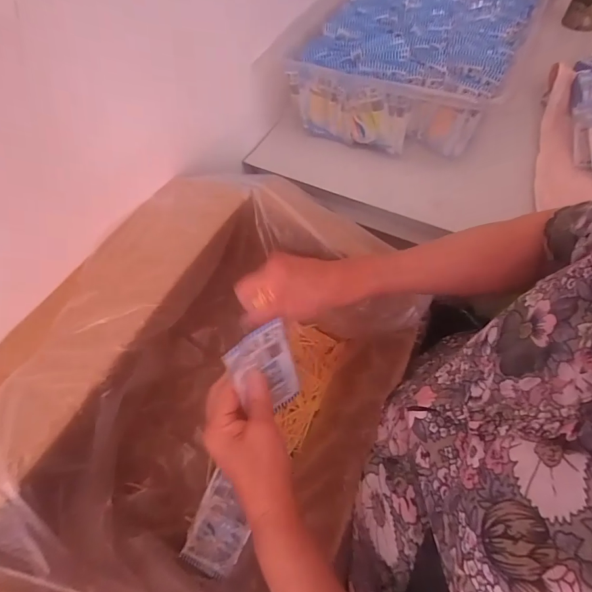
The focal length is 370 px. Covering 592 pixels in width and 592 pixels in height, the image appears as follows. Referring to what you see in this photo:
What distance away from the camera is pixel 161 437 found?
54.6 cm

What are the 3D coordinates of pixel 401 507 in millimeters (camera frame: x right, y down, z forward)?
(83, 164, 299)

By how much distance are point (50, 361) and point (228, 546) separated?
13.69 inches

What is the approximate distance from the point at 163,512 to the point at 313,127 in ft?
2.017

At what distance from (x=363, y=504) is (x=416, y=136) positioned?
486mm

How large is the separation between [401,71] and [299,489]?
1.814 feet

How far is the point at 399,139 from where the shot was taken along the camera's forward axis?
551mm

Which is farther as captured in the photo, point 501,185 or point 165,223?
point 501,185

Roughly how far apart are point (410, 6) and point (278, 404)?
2.243 ft

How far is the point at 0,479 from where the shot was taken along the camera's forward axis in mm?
286

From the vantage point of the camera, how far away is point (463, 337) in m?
0.466

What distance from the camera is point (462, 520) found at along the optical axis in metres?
0.225

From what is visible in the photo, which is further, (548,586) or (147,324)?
(147,324)

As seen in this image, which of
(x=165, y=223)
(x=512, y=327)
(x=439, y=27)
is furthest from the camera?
(x=439, y=27)

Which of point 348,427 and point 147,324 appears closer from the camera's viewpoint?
point 147,324

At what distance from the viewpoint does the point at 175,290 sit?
0.370 metres

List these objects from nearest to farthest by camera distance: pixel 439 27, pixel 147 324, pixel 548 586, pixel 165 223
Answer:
pixel 548 586 → pixel 147 324 → pixel 165 223 → pixel 439 27

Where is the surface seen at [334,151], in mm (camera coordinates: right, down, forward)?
(63, -238, 601)

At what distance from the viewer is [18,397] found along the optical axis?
1.057ft

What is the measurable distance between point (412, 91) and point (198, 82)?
315mm

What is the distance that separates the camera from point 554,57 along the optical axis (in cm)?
74.6

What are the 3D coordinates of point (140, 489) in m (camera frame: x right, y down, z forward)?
(-0.211, 0.263, 0.530)

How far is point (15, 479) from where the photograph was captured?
0.285 meters
